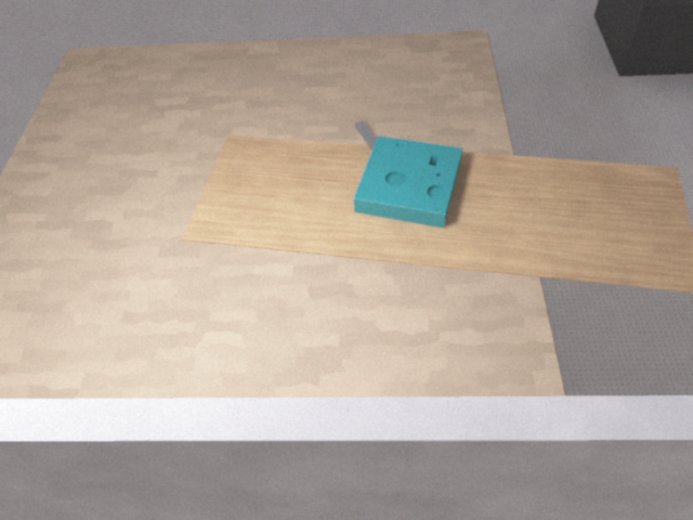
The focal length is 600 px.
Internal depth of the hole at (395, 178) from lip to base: 6 millimeters
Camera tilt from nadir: 38 degrees
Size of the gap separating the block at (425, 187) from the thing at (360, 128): 5 millimeters
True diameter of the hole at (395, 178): 30 millimeters
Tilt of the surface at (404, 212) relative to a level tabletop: 89 degrees
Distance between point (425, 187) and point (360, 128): 185 millimeters
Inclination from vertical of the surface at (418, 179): 90 degrees
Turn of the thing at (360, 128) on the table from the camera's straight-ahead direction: 19 degrees
